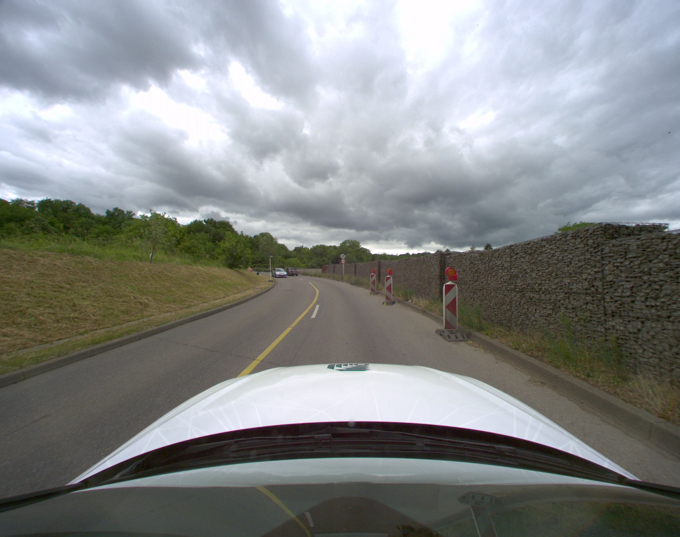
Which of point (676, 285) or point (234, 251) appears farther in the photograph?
point (234, 251)

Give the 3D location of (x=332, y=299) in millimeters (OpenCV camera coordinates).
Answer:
(-632, 1628, 12789)

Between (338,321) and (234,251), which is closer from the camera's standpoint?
(338,321)

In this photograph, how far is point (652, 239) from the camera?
3.08m

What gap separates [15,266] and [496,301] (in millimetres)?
12794

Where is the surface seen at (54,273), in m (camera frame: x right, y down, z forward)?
(-8.70, 0.18, 7.63)

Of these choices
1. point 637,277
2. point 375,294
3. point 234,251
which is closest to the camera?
point 637,277

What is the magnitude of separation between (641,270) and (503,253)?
2850 mm

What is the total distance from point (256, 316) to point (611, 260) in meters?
8.62

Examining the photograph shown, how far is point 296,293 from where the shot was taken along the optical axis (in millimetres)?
16781

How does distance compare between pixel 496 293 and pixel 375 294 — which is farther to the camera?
pixel 375 294

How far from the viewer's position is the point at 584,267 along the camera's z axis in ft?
13.0

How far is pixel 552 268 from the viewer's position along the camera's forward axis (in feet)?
15.0

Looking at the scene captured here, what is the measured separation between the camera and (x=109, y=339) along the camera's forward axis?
5459 millimetres

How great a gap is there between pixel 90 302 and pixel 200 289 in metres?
5.74

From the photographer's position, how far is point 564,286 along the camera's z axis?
4.30 metres

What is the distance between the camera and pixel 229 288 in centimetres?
1602

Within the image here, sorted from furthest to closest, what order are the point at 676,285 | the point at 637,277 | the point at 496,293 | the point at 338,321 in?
the point at 338,321, the point at 496,293, the point at 637,277, the point at 676,285

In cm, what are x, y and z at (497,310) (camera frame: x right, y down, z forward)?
(369, 103, 617)

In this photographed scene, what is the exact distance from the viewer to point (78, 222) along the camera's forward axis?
78.2 m

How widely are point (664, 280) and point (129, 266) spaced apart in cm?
1533

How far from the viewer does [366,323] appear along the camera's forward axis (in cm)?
712

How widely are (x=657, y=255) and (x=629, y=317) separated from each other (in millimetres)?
831
